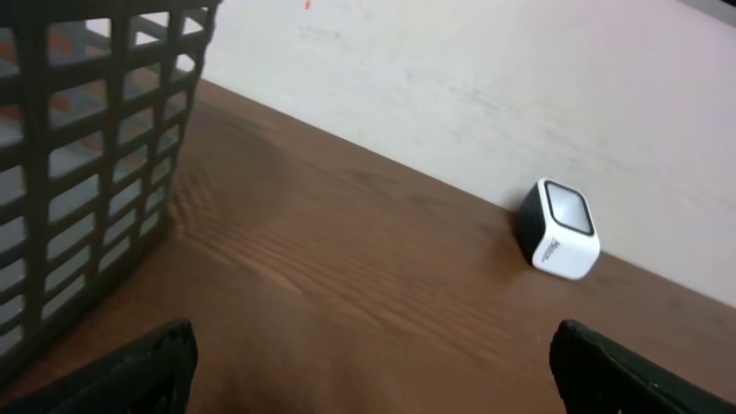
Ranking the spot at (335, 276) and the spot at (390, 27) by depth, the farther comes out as the spot at (390, 27).
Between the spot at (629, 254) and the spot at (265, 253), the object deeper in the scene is the spot at (629, 254).
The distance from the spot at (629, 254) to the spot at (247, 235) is 632 mm.
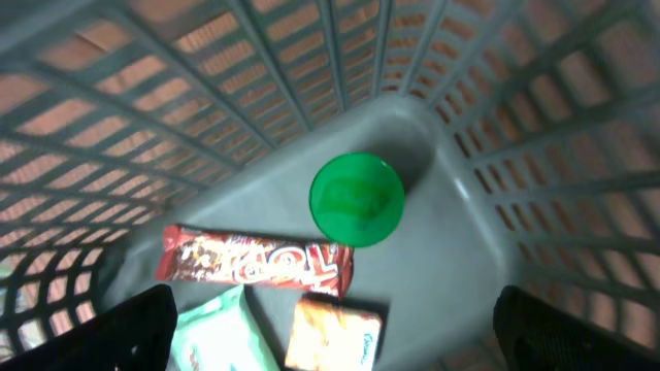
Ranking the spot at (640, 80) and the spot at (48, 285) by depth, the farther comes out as the spot at (48, 285).
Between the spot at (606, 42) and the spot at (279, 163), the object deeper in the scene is the spot at (279, 163).
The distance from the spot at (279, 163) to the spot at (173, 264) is 135 mm.
